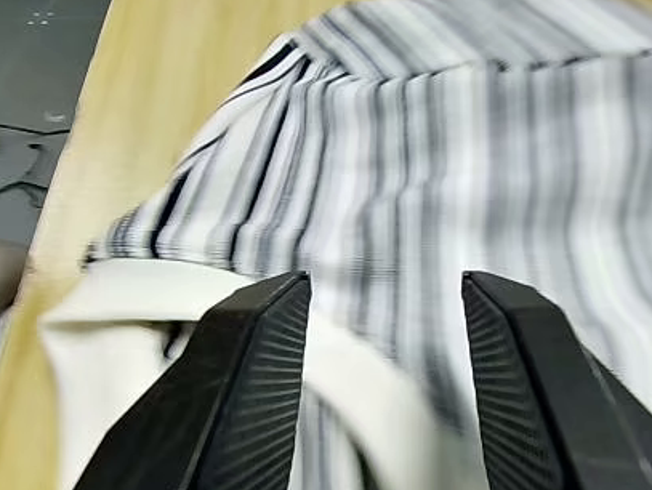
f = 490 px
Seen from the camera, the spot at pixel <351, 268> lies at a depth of 5 inches.
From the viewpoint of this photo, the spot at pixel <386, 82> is 7 inches away.
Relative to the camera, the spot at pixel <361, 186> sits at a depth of 6 inches.
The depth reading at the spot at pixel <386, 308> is 5 inches.
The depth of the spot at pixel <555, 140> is 6 inches.
